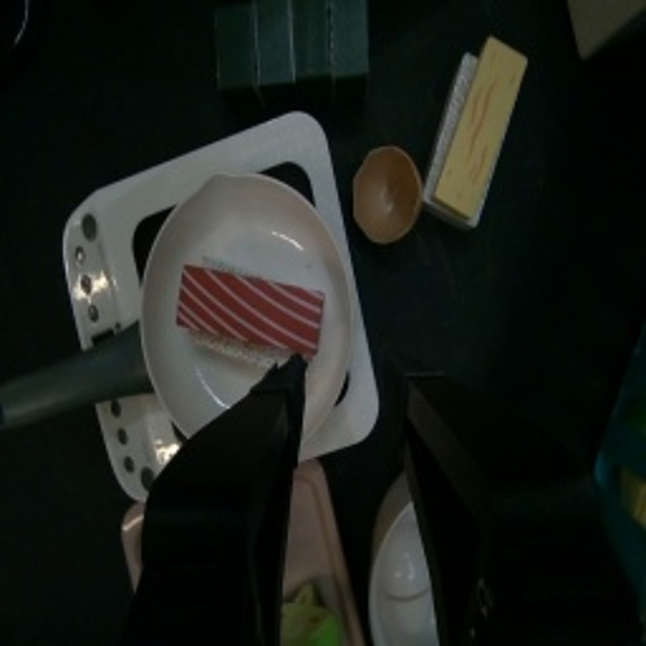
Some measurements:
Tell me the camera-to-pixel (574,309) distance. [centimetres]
24.4 cm.
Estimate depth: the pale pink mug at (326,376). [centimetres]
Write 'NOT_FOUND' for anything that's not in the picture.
NOT_FOUND
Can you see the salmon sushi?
Yes.
